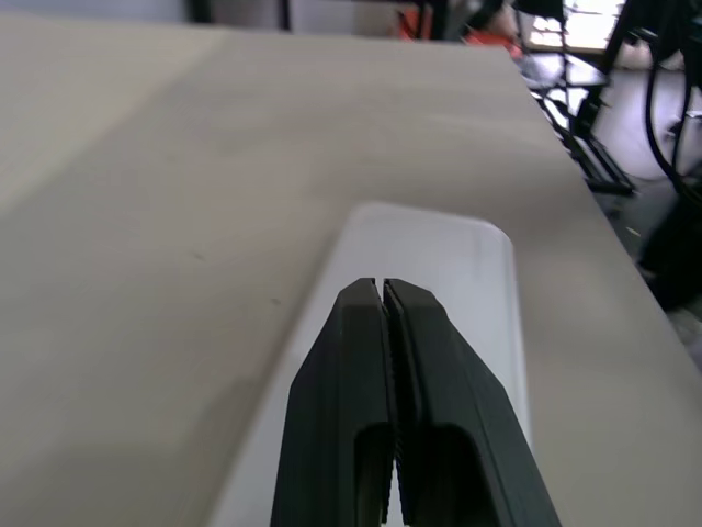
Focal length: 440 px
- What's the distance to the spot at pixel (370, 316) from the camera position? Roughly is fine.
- 8 centimetres
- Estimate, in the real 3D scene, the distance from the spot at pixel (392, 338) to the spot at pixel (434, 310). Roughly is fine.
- 1 centimetre
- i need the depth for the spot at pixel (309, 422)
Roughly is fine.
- 6 centimetres
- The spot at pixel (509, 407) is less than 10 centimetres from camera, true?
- Yes
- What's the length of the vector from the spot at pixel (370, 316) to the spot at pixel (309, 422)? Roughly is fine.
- 2 centimetres
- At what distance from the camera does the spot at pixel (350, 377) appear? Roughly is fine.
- 6 centimetres
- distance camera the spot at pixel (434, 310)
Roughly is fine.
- 8 centimetres
